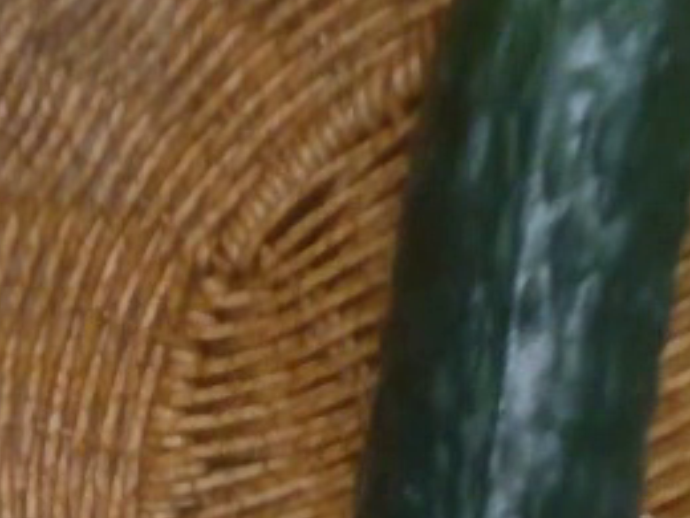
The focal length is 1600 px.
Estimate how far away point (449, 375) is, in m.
0.206
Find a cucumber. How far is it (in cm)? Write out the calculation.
Pixel: (510, 500)
Opposite edges: (374, 423), (646, 467)
Apparent size = sqrt((646 - 374)**2 + (467 - 423)**2) = 276 px
Physical size ~ 3.5 cm
Distance from the camera = focal length * physical size / apparent size = 1600 * 3.5 / 276 = 20.3 cm
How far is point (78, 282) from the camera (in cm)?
25.7
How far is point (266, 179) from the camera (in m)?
0.254
